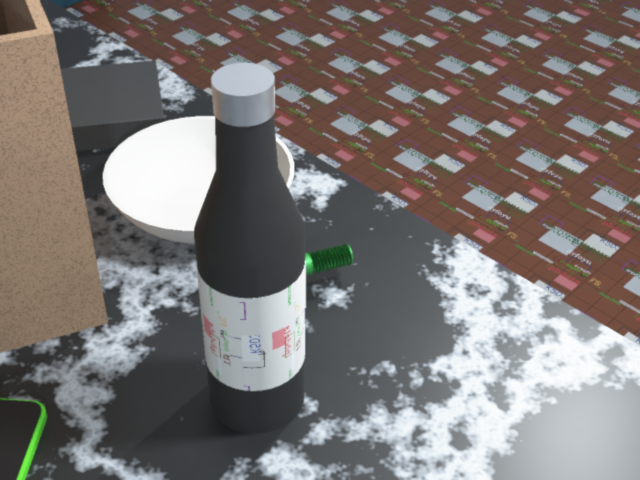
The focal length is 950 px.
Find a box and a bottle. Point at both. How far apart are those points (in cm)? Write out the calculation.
Box: pixel (111, 102), depth ≈ 80.8 cm
Bottle: pixel (250, 262), depth ≈ 48.8 cm
Offset across the image ≈ 19.1 cm
Depth offset = 80.8 − 48.8 = 32.0 cm
Distance = √(offset across the image² + depth offset²) = √(19.1² + 32.0²) = 37.3 cm
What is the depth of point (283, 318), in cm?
52.2
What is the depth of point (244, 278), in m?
0.494
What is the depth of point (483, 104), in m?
2.456
